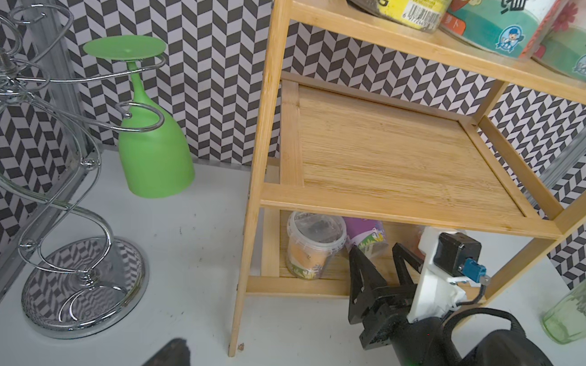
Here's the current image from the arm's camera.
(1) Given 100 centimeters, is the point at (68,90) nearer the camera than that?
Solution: Yes
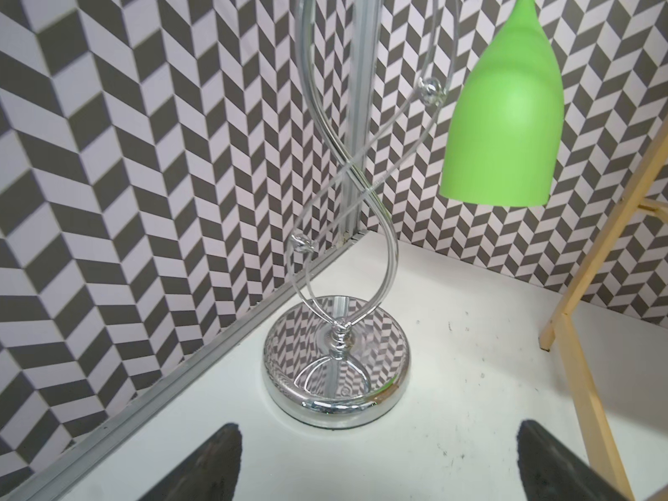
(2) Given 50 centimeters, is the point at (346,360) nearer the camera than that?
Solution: Yes
